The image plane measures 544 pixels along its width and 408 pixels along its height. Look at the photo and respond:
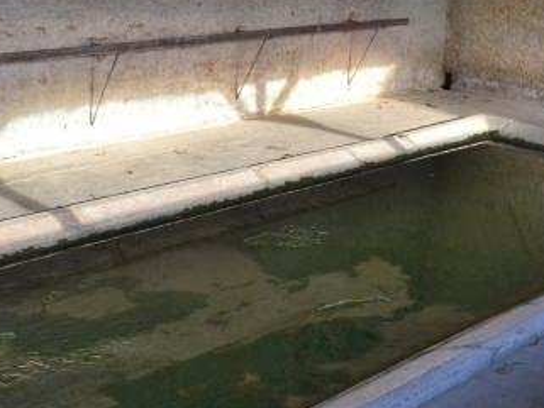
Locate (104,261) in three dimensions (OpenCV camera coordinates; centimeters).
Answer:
(-86, 29, 458)

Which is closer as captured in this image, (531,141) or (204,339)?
(204,339)

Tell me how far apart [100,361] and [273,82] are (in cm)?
411

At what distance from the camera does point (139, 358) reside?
3680mm

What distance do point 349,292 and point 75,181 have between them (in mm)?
1989

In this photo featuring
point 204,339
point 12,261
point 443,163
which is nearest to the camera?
point 204,339

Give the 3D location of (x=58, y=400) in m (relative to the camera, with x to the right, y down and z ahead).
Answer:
(-0.80, 0.74, 3.38)

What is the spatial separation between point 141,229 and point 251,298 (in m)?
1.04

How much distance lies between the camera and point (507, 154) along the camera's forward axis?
6.80 meters

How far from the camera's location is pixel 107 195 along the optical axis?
5.10m

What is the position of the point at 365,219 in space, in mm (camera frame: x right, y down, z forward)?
(570, 93, 5298)

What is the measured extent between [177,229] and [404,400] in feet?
7.68

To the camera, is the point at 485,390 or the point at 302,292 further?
the point at 302,292

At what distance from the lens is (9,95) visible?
19.1 ft

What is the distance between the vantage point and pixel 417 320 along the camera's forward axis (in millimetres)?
3996

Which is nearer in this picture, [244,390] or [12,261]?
[244,390]

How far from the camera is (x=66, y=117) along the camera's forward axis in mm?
6133

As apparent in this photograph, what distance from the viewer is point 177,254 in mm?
4694

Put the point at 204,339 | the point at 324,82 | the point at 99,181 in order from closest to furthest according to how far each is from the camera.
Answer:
the point at 204,339
the point at 99,181
the point at 324,82

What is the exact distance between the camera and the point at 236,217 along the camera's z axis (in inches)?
206

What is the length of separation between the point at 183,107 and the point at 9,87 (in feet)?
4.61

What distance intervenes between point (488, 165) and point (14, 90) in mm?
3422

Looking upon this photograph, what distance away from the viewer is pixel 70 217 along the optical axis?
15.7ft
